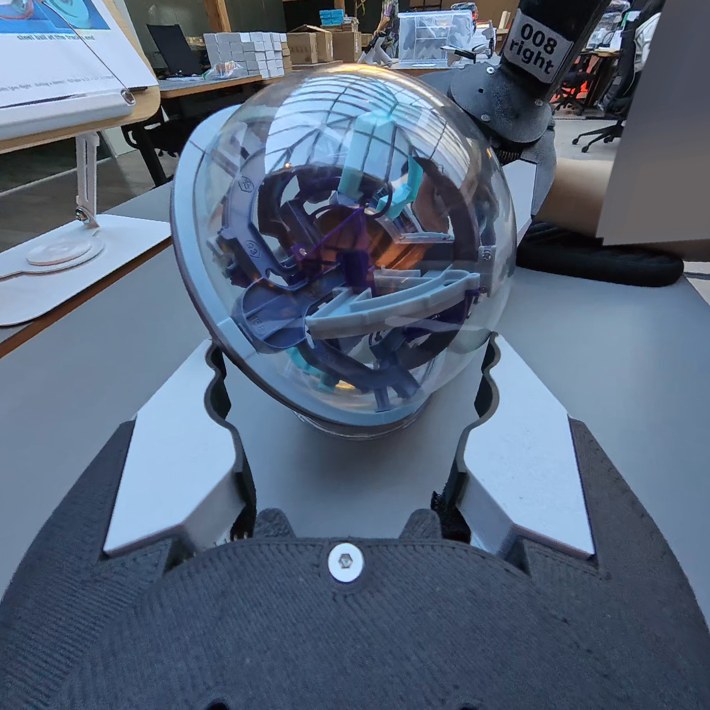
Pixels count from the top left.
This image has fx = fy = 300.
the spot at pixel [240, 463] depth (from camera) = 7 cm
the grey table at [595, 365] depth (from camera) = 23 cm
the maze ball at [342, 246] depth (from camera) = 10 cm
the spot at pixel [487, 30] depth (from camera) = 177 cm
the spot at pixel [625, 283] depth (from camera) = 30 cm
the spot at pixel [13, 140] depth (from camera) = 24 cm
